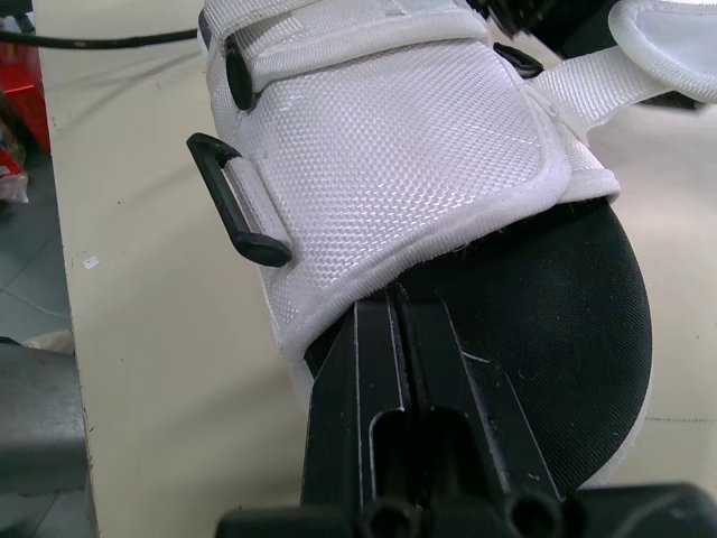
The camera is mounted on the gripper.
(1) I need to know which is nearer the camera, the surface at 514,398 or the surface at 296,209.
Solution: The surface at 514,398.
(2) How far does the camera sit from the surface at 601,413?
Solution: 9.0 cm.
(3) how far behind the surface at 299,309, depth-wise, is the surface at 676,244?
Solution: 6.2 cm.
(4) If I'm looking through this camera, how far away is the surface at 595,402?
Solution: 9.1 cm.
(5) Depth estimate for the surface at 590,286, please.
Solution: 10.4 cm.
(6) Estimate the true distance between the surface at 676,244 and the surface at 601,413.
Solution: 9.9 cm.
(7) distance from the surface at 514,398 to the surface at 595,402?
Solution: 3.8 cm.
